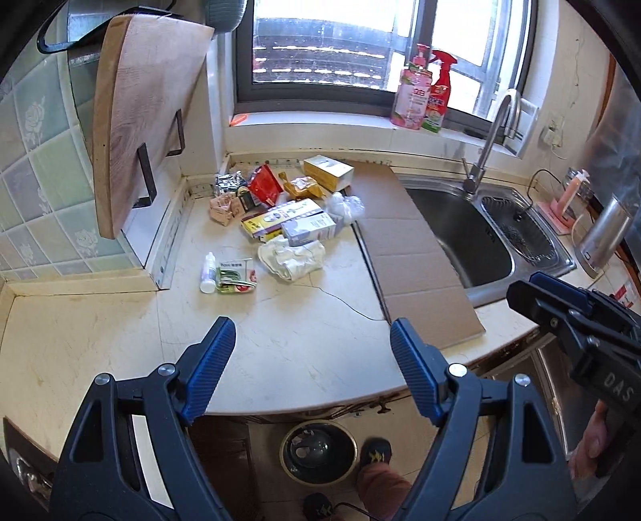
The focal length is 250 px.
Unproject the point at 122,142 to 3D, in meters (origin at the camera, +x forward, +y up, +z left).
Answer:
(0.158, 0.102, 0.180)

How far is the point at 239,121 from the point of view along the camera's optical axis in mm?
552

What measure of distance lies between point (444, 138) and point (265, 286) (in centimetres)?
70.7

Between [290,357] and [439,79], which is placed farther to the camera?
[439,79]

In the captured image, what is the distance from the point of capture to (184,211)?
45.8 cm

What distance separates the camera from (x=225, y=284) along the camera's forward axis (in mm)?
346

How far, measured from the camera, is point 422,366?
84 mm

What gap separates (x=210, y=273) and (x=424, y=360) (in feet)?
1.102

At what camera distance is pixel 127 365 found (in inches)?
9.76

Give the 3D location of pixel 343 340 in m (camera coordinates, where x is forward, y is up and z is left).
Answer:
(0.319, -0.120, -0.037)

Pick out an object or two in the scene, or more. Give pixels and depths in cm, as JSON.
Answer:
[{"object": "red pouch", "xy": [265, 187], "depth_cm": 47.3}, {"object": "round bin", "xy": [319, 452], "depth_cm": 75.4}, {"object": "yellow box", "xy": [329, 172], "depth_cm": 52.8}, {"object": "green packet", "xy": [236, 277], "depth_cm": 35.4}, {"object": "wooden cutting board", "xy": [140, 112], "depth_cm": 17.4}, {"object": "cardboard", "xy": [409, 249], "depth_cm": 44.3}]

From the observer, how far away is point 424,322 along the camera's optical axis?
1.108 feet

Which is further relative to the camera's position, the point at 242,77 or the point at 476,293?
the point at 242,77

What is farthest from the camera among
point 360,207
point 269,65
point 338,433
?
point 338,433

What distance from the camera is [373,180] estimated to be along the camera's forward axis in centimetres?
60.2

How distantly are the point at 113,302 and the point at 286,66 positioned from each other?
2.449 feet

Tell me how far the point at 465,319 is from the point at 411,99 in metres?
0.597

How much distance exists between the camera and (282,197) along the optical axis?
517 millimetres
